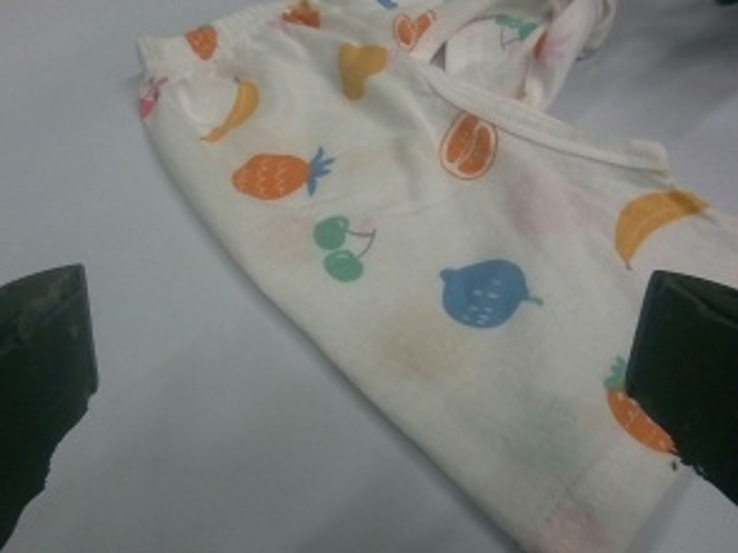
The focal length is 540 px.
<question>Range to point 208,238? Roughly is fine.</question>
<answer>20 cm.</answer>
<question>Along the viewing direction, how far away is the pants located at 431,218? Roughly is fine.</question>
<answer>21 cm.</answer>
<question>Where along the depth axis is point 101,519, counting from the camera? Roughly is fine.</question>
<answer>14 cm.</answer>
